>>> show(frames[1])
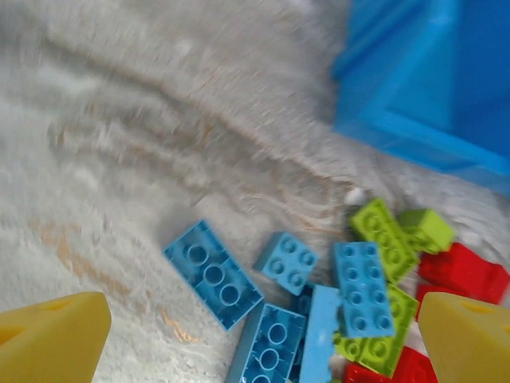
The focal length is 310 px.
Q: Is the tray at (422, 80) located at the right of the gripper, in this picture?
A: yes
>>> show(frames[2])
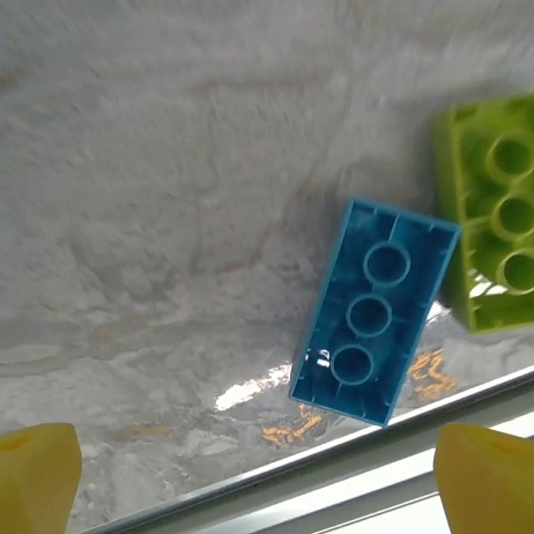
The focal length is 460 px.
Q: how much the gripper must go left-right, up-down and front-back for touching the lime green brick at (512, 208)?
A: right by 0.073m; up by 0.034m; forward by 0.056m
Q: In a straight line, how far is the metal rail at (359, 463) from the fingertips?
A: roughly 0.093m
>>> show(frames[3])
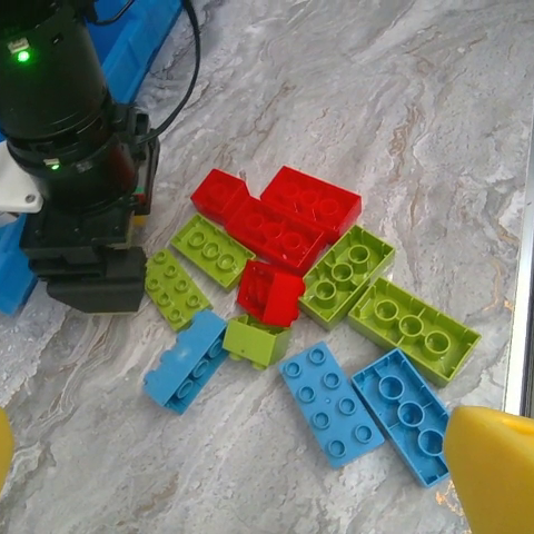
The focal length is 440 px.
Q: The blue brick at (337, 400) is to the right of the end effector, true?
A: yes
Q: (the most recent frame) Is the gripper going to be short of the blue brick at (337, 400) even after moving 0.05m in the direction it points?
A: yes
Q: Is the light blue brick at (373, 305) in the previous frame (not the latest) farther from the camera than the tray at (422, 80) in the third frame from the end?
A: no
